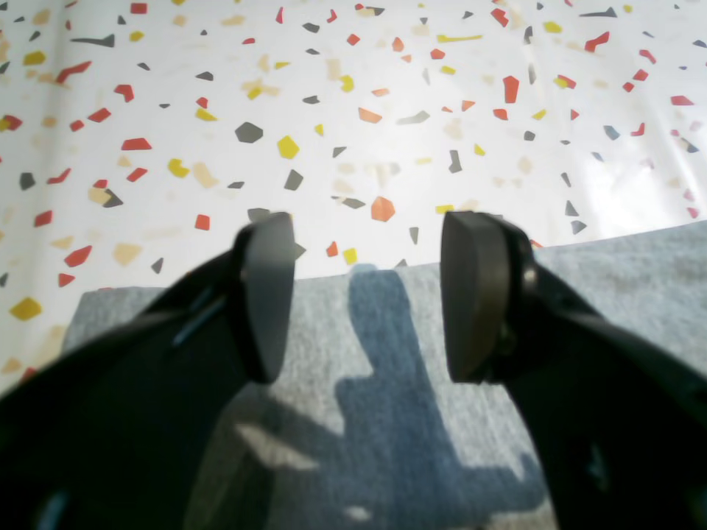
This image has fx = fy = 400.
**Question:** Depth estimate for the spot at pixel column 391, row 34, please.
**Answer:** ~24.3cm

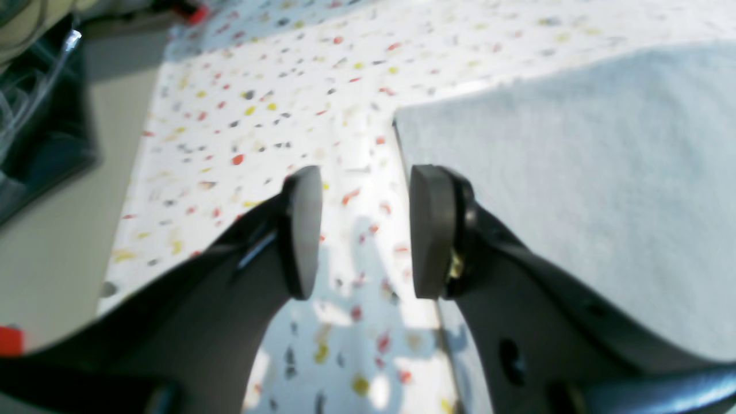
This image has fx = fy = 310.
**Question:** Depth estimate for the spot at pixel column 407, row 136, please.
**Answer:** ~27.9cm

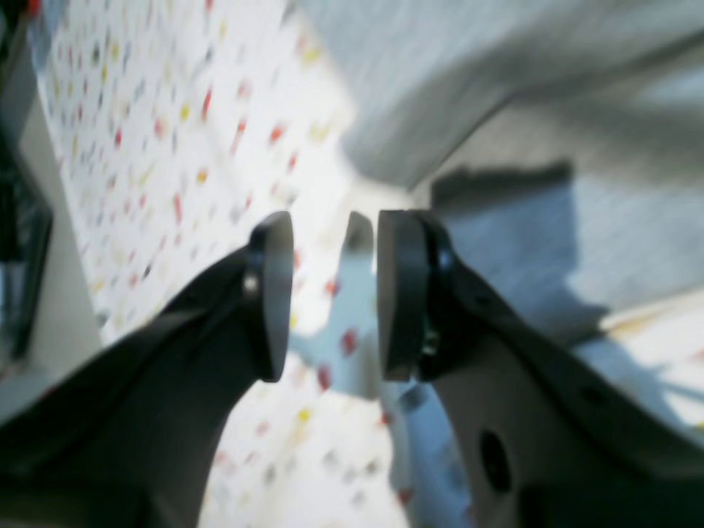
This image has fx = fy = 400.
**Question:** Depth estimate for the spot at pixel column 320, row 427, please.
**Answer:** ~18.6cm

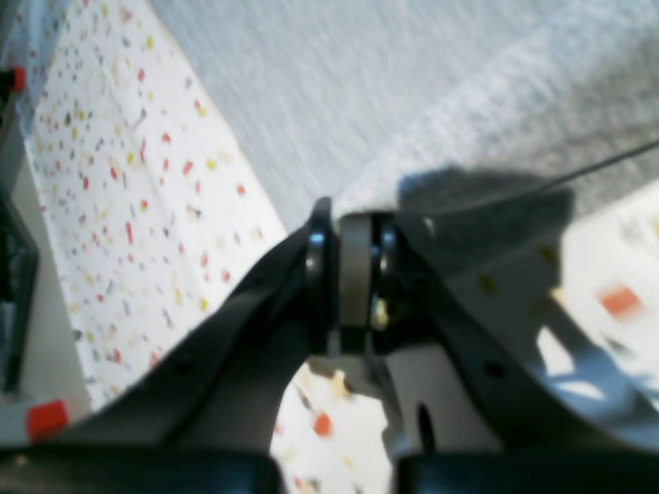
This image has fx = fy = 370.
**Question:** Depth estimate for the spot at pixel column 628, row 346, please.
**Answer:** ~10.7cm

